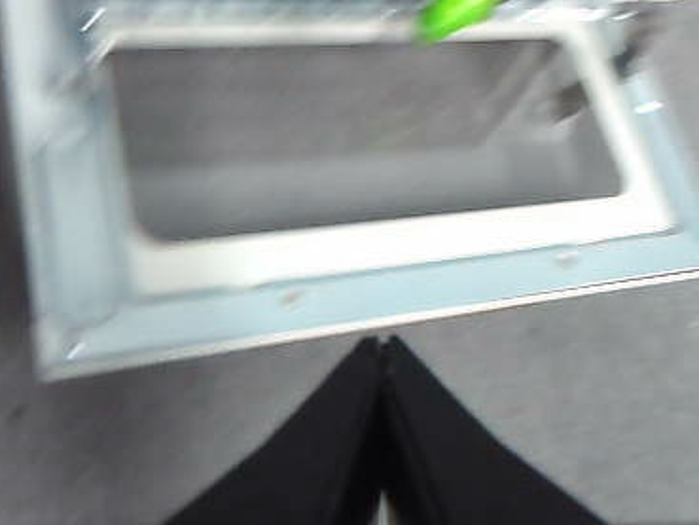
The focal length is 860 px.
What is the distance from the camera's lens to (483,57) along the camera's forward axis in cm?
44.3

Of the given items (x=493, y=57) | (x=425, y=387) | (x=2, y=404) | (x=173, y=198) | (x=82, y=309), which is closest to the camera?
(x=425, y=387)

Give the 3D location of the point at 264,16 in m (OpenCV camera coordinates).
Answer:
(-0.037, -0.107, 0.367)

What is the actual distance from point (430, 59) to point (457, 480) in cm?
36.8

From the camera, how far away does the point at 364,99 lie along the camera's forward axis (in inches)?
16.21

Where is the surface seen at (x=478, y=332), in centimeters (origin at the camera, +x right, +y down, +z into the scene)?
(5.8, 3.1, 38.9)

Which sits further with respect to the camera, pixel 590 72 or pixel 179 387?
pixel 590 72

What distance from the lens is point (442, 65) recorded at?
0.433m

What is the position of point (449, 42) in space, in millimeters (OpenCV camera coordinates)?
(52, -115, 440)

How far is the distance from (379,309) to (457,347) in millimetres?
70

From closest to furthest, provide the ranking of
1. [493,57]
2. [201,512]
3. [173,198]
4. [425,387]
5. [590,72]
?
[201,512]
[425,387]
[173,198]
[590,72]
[493,57]

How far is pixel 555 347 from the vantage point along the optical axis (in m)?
0.398

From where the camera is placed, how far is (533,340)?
396mm

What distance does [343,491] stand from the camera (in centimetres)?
9.1

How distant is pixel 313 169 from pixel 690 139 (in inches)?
8.69

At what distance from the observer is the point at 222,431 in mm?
341

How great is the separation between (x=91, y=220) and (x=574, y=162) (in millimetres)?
249

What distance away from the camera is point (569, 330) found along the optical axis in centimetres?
40.4

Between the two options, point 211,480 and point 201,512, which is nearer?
point 201,512

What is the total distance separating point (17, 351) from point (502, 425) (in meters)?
0.199

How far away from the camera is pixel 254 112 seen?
1.285 feet

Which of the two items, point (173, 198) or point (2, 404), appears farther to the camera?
point (173, 198)

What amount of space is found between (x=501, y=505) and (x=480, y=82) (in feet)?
1.233
